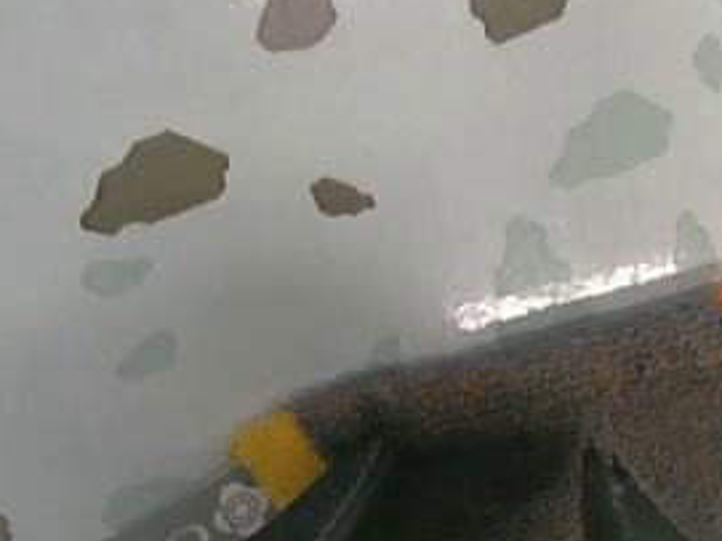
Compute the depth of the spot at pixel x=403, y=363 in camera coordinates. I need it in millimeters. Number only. 153
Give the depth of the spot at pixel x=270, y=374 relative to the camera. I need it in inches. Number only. 5.8
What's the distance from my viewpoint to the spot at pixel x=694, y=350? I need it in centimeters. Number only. 15.3
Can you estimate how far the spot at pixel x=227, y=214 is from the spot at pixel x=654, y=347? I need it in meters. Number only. 0.065
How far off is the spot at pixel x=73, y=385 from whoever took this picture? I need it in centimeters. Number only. 14.3
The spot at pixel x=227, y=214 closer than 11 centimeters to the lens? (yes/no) No
